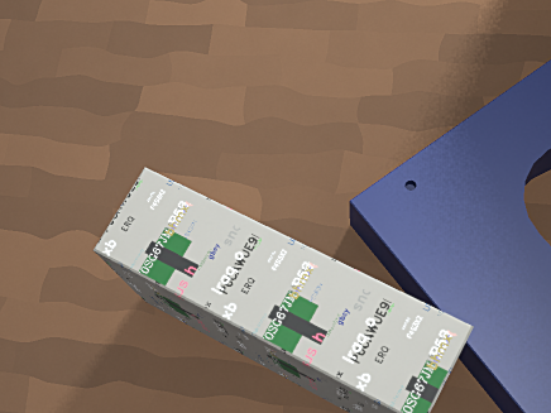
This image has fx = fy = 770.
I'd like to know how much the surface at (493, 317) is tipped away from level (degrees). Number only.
0
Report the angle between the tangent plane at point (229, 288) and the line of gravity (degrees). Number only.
90
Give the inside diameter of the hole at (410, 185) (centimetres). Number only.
0.5
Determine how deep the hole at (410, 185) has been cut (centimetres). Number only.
0.4
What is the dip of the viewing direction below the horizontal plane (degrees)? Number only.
67
